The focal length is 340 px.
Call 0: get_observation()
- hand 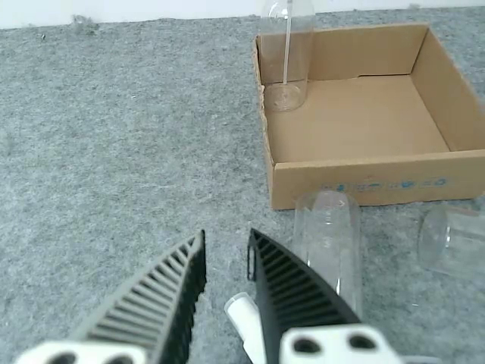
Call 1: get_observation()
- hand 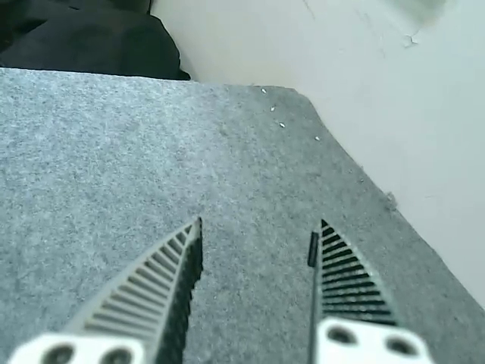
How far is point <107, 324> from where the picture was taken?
8.2 centimetres
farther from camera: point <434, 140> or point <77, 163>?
point <434, 140>
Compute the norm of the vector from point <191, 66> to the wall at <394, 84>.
57.9 centimetres
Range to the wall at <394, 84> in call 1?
51.1 centimetres
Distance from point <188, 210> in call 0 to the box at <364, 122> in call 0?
17.4 centimetres
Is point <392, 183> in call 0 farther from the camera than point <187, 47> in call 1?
no
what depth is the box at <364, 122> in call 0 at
30.5 centimetres
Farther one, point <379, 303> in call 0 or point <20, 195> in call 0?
point <20, 195> in call 0
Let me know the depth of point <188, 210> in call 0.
26.0 centimetres
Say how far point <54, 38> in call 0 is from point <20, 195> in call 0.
23.3 centimetres
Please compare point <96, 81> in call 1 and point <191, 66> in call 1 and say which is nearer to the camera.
point <96, 81> in call 1
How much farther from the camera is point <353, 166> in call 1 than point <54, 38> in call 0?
14.7 centimetres
